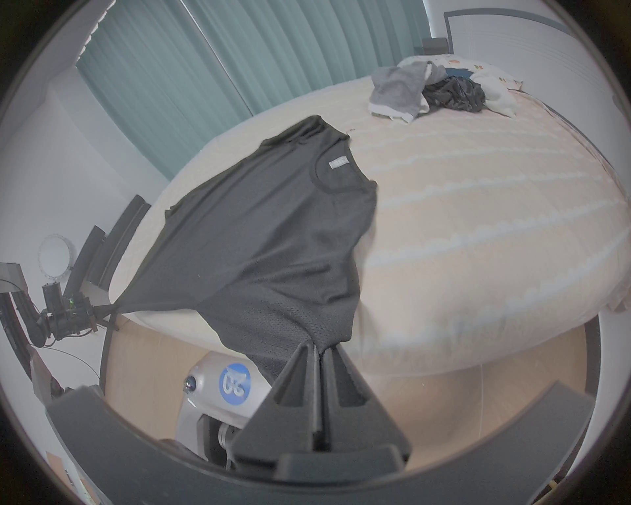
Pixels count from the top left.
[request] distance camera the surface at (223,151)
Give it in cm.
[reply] That's 67.0 cm.
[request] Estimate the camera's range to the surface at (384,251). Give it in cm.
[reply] 16.2 cm from the camera.
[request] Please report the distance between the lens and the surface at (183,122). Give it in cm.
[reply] Approximately 124.7 cm.
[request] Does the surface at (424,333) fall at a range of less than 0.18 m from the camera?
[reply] yes
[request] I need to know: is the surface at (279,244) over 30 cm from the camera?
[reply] no
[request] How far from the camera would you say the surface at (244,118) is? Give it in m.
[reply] The surface at (244,118) sits about 1.284 m away.
